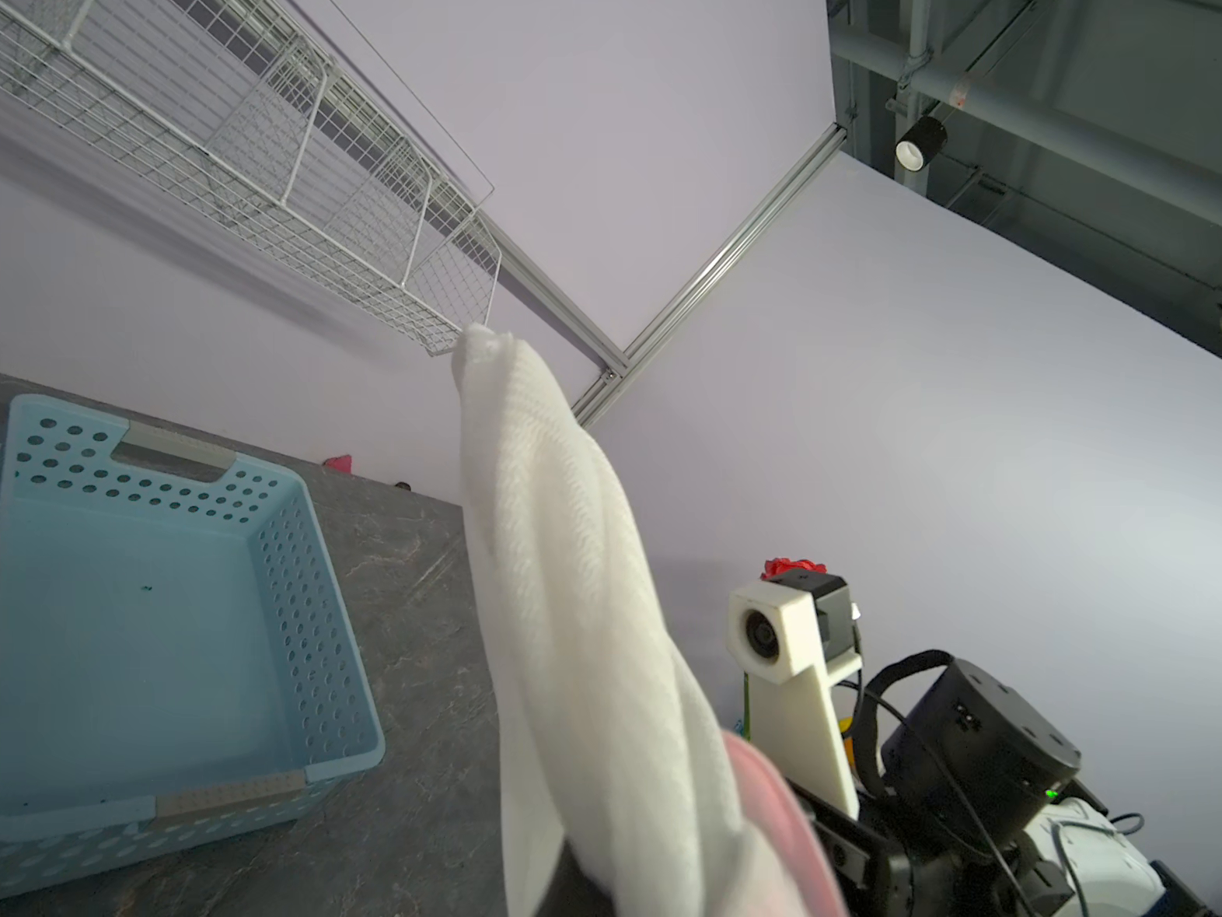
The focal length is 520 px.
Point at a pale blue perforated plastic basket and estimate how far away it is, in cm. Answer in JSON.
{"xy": [153, 708], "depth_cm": 36.7}
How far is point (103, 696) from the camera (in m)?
0.349
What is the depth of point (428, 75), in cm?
50.3
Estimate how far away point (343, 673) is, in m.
0.424
